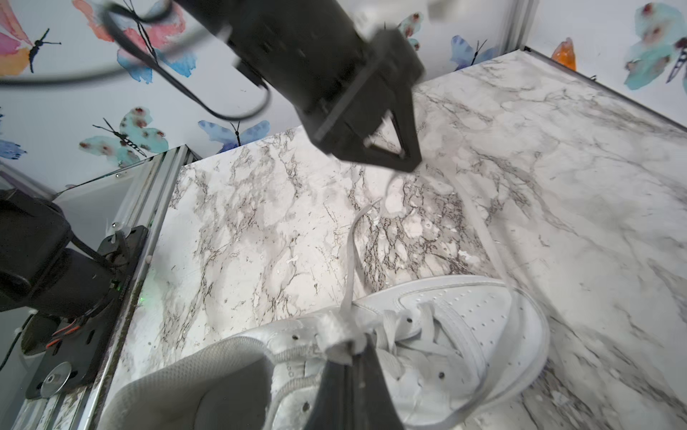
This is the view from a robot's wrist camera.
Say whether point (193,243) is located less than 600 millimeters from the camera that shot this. Yes
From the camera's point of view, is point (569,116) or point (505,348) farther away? Point (569,116)
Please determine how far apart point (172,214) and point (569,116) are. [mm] 618 millimeters
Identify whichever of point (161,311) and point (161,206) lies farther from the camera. Point (161,206)
